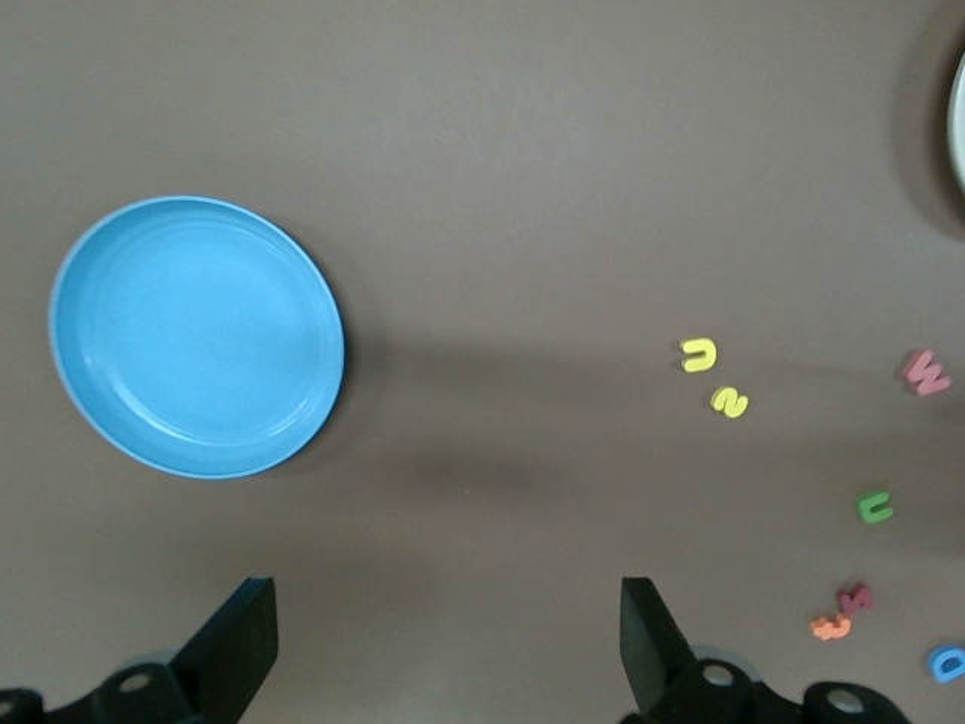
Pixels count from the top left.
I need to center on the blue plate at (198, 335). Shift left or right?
Left.
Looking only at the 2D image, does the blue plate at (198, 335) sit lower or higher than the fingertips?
Higher.
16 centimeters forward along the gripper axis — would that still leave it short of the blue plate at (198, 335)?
Yes.
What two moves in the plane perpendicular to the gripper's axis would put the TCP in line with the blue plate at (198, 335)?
19.8 centimeters left; 6.4 centimeters up.
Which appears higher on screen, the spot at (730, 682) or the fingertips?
The fingertips.
